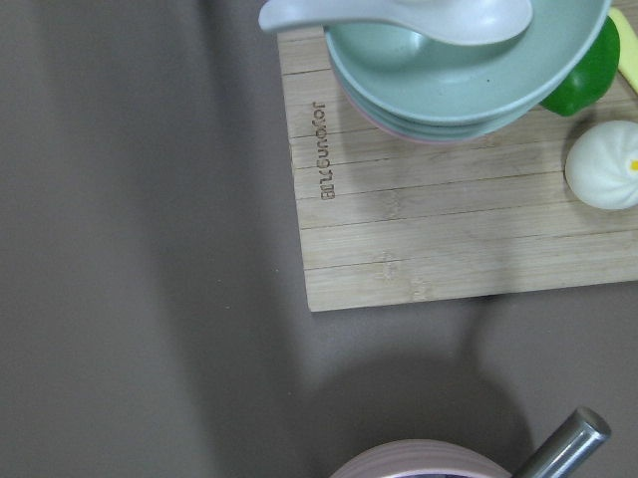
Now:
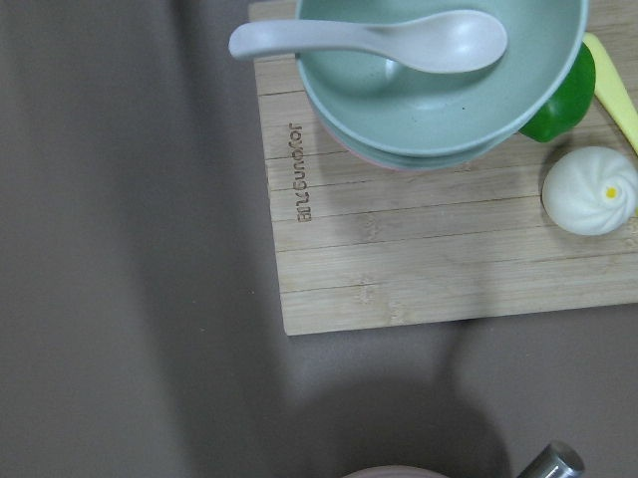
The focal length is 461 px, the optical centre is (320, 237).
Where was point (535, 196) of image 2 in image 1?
[558, 172]
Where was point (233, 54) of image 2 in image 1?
[262, 27]
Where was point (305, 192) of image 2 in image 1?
[328, 170]
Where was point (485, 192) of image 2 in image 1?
[508, 168]
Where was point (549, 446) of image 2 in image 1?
[575, 412]
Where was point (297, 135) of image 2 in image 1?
[320, 114]
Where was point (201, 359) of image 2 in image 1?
[227, 336]
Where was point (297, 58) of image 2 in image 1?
[325, 31]
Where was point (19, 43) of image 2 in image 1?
[48, 27]
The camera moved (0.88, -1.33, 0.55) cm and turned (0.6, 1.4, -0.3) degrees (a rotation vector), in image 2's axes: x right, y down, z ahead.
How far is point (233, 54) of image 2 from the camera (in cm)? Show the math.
Same point in image 1: (262, 27)
Lens distortion: small
With the camera's turn undone = (262, 27) rotated by (-0.6, -1.4, 0.3) degrees = (252, 32)
Disparity in y = 32 − 54 = -22 px
Pixels from centre = 32 − 237 = -205 px
Depth = (focal length × move down − pixels from centre × move ahead) ÷ disparity = (461 × (-1.33) − (-205) × 0.55) ÷ (-22) = (-613.13 − (-112.75)) ÷ (-22) = -500.38 ÷ (-22) = 22.7 cm
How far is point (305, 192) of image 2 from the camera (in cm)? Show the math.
Same point in image 1: (328, 170)
Lens distortion: small
With the camera's turn undone = (328, 170) rotated by (-0.6, -1.4, 0.3) degrees = (317, 175)
Disparity in y = 175 − 192 = -17 px
Pixels from centre = 175 − 237 = -62 px
Depth = (focal length × move down − pixels from centre × move ahead) ÷ disparity = (461 × (-1.33) − (-62) × 0.55) ÷ (-17) = (-613.13 − (-34.1)) ÷ (-17) = -579.03 ÷ (-17) = 34.1 cm
